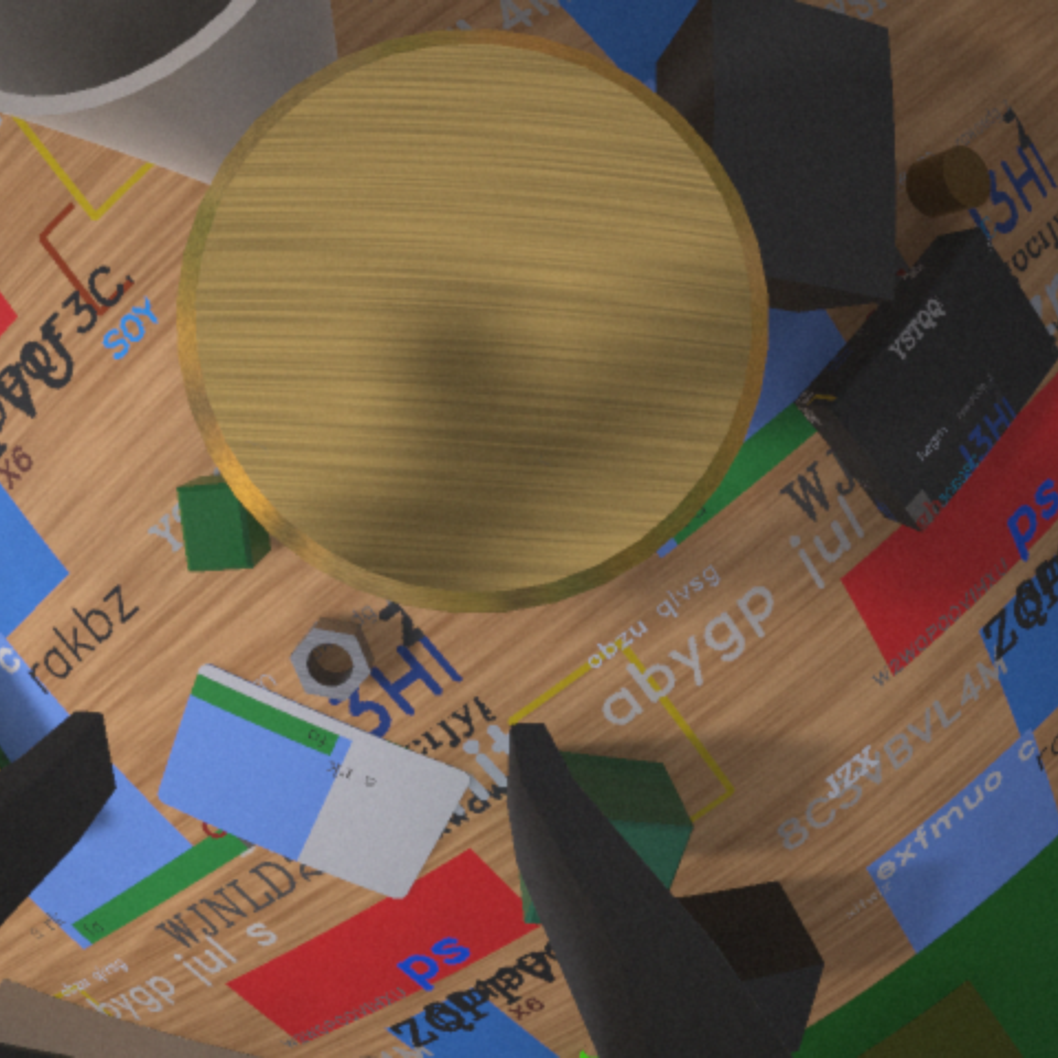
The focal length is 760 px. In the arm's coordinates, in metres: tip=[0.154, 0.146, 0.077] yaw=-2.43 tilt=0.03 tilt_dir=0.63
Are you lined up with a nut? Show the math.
Nut: pixel (327, 677)
Spot straight below the gripper: (347, 641)
Gap right in the picture ≈ -0.008 m
Gap up in the picture ≈ -0.013 m
Picture right, in the arm's axes = (cos(yaw), sin(yaw)) = (cos(-2.43), sin(-2.43)) = (-0.757, -0.653)
Picture up, in the arm's axes = (-sin(yaw), cos(yaw)) = (0.653, -0.757)
Move = gap right · picture right + gap up · picture up = -0.008 · (-0.757, -0.653) + (-0.013) · (0.653, -0.757) = (-0.002, 0.015) m
Goal = tip + move = (0.154, 0.146) + (-0.002, 0.015) = (0.152, 0.161) m
Length of the move = √((-0.002)² + 0.015²) = 0.015 m
Lined up (within 0.02 m)? 0.015 < 0.02, so yes
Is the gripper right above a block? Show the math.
Block: pixel (219, 527)
Spot straight below the gripper: (347, 641)
Gap right in the picture ≈ -0.030 m
Gap up in the picture ≈ 0.033 m
Picture right, in the arm's axes = (cos(yaw), sin(yaw)) = (cos(-2.43), sin(-2.43)) = (-0.757, -0.653)
Picture up, in the arm's axes = (-sin(yaw), cos(yaw)) = (0.653, -0.757)
Move = gap right · picture right + gap up · picture up = -0.030 · (-0.757, -0.653) + 0.033 · (0.653, -0.757) = (0.044, -0.005) m
Goal = tip + move = (0.154, 0.146) + (0.044, -0.005) = (0.198, 0.141) m
Length of the move = √(0.044² + (-0.005)²) = 0.044 m
Lined up (within 0.02 m)? 0.044 ≥ 0.02, so no
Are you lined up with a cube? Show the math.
Cube: pixel (765, 951)
Spot straight below the gripper: (347, 641)
Gap right in the picture ≈ 0.124 m
Gap up in the picture ≈ -0.095 m
Picture right, in the arm's axes = (cos(yaw), sin(yaw)) = (cos(-2.43), sin(-2.43)) = (-0.757, -0.653)
Picture up, in the arm's axes = (-sin(yaw), cos(yaw)) = (0.653, -0.757)
Move = gap right · picture right + gap up · picture up = 0.124 · (-0.757, -0.653) + (-0.095) · (0.653, -0.757) = (-0.156, -0.009) m
Goal = tip + move = (0.154, 0.146) + (-0.156, -0.009) = (-0.002, 0.137) m
Length of the move = √((-0.156)² + (-0.009)²) = 0.156 m
Lined up (within 0.02 m)? 0.156 ≥ 0.02, so no
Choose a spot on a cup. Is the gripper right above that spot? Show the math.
Cup: pixel (120, 38)
Spot straight below the gripper: (347, 641)
Gap right in the picture ≈ -0.047 m
Gap up in the picture ≈ 0.150 m
Picture right, in the arm's axes = (cos(yaw), sin(yaw)) = (cos(-2.43), sin(-2.43)) = (-0.757, -0.653)
Picture up, in the arm's axes = (-sin(yaw), cos(yaw)) = (0.653, -0.757)
Move = gap right · picture right + gap up · picture up = -0.047 · (-0.757, -0.653) + 0.150 · (0.653, -0.757) = (0.134, -0.083) m
Goal = tip + move = (0.154, 0.146) + (0.134, -0.083) = (0.288, 0.063) m
Length of the move = √(0.134² + (-0.083)²) = 0.158 m
Lined up (within 0.02 m)? 0.158 ≥ 0.02, so no
